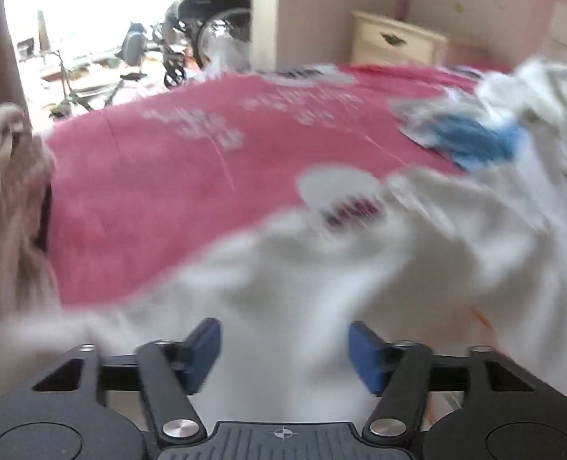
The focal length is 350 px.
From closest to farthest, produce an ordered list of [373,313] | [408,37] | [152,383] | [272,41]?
[152,383]
[373,313]
[408,37]
[272,41]

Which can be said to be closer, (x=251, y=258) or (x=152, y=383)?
(x=152, y=383)

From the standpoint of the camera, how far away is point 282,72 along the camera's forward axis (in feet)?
2.17

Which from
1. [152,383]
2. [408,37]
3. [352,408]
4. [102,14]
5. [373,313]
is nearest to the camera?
[152,383]

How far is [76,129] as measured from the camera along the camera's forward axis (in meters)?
0.45

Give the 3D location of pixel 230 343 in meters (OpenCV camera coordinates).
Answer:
(-0.034, 0.072, 0.212)

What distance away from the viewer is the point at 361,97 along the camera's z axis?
59.0 cm

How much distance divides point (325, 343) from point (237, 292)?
0.242 ft

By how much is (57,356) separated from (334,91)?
22.97 inches

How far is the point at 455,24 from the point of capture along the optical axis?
131.4cm

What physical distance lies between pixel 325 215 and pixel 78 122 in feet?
1.38

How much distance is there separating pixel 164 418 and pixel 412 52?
1.50m

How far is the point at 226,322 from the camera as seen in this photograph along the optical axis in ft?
0.74

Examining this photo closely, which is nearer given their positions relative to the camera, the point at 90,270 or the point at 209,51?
the point at 90,270

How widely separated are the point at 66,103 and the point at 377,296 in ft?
4.61

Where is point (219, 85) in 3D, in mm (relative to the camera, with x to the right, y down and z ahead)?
(-114, -262, 586)

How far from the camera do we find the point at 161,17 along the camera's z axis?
177.1 centimetres

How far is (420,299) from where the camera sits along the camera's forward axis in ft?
0.85

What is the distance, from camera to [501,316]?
24.6 cm

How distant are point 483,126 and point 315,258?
1.302 ft

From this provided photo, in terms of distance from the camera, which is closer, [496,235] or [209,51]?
[496,235]

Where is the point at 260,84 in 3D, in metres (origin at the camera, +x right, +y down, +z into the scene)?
(-0.042, -0.266, 0.598)

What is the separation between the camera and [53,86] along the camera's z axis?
1.69m
